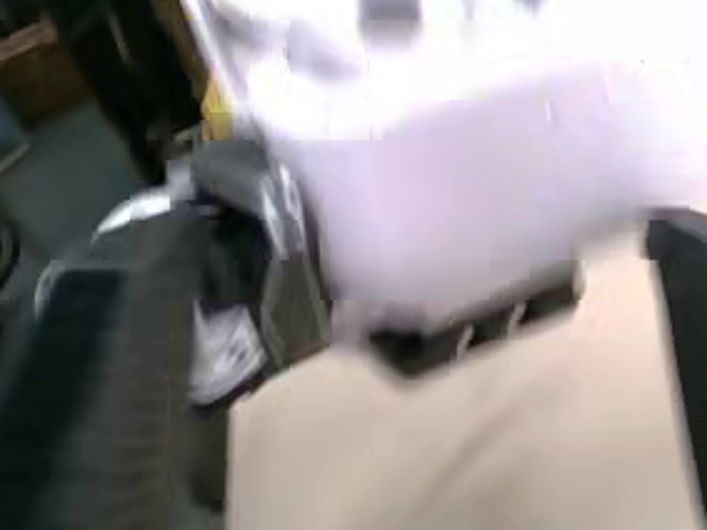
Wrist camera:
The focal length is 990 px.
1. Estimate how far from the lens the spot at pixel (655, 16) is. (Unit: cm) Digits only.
9
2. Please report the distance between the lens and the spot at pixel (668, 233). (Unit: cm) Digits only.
10
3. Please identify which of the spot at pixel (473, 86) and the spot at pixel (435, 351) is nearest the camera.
spot at pixel (473, 86)
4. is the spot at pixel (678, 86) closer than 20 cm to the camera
yes
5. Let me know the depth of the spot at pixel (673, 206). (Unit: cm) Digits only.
11
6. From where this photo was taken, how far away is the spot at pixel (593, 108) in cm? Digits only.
10
